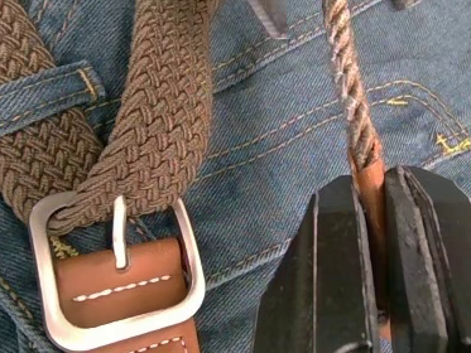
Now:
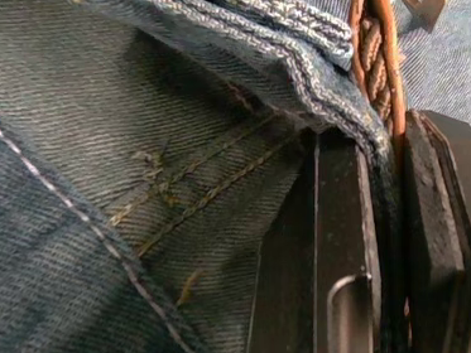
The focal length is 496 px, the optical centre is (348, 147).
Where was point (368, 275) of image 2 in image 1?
on the gripper
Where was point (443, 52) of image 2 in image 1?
hidden
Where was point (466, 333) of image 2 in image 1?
on the gripper
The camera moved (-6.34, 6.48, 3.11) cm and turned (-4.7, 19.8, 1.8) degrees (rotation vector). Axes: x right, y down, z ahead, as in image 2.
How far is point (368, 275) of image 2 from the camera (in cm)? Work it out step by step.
In image 1: it moves with the camera, so can't triangulate
Estimated depth ≈ 5.7 cm
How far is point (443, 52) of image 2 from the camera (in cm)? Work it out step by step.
In image 1: hidden, so can't triangulate
Estimated depth ≈ 16.4 cm
